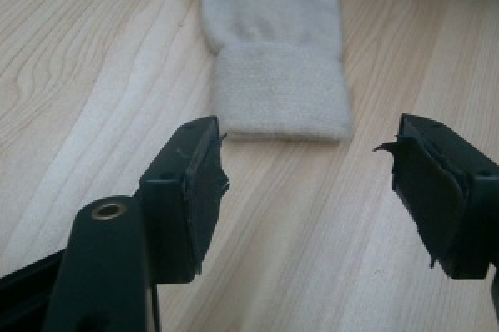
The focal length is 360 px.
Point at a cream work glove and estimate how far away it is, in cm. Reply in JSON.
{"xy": [271, 20], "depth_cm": 21.2}
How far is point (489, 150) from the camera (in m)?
0.221
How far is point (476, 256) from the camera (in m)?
0.082
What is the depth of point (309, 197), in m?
0.187
